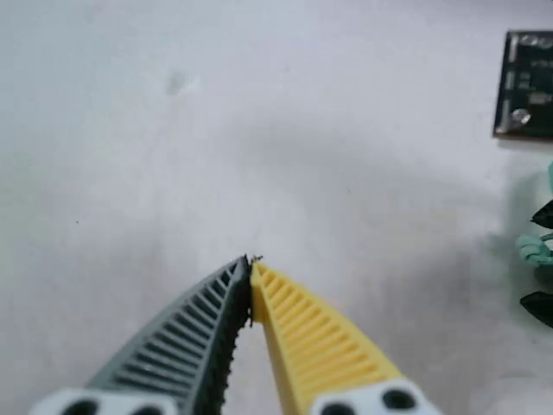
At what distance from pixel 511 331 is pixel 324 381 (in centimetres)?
15.8

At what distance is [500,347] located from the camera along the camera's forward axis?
0.192 m

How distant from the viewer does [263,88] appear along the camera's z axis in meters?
0.268

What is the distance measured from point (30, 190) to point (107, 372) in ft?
0.558

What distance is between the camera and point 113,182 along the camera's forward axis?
22.0 centimetres

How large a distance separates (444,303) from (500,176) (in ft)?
0.323

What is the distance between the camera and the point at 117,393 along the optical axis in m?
0.075

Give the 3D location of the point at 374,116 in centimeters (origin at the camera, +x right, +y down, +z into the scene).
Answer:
(6.6, -6.3, 26.3)

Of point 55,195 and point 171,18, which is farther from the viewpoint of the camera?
point 171,18

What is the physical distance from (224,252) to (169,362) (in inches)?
4.73

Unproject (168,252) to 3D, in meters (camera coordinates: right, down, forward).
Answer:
(-0.056, 0.022, 0.202)

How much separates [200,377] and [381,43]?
0.292 meters

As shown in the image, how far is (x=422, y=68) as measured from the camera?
293 mm

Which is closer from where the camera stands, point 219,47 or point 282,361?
point 282,361

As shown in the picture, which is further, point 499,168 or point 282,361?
point 499,168

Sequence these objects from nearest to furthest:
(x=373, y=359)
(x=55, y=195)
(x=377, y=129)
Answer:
(x=373, y=359) → (x=55, y=195) → (x=377, y=129)

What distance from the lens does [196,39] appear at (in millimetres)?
287

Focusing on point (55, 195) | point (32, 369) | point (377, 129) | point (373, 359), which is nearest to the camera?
point (373, 359)

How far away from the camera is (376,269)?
20.7 centimetres

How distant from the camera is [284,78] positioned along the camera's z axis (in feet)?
0.901

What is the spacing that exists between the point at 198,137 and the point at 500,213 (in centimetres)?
18.7

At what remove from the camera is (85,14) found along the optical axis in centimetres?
29.0

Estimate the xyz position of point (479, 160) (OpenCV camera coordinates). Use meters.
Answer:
(0.130, -0.031, 0.251)
